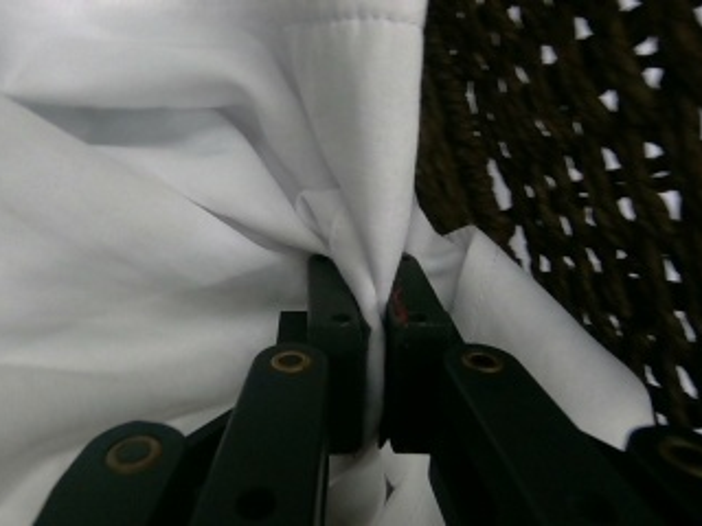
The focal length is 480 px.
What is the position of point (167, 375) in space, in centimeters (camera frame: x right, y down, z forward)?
(-3.9, 2.4, 9.9)

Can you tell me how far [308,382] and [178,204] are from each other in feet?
0.172

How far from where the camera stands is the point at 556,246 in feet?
0.411

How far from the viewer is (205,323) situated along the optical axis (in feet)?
0.347

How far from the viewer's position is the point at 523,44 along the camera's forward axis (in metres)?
0.121

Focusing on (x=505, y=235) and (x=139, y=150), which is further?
(x=505, y=235)

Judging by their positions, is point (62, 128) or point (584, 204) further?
point (584, 204)

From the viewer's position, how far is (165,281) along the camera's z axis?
0.102m

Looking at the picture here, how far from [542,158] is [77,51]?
0.369 ft

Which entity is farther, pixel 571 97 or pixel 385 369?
pixel 571 97

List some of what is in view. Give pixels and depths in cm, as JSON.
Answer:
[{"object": "white cloth", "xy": [119, 220], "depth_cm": 9.5}]

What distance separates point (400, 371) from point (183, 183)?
0.061 m

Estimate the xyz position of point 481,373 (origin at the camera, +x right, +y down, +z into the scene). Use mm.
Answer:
(19, 16, 70)

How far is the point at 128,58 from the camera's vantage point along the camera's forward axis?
93 millimetres

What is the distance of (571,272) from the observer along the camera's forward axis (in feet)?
0.385

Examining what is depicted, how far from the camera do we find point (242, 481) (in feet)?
0.164

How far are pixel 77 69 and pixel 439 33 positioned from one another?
10.5cm

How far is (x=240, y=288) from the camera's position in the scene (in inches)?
4.17
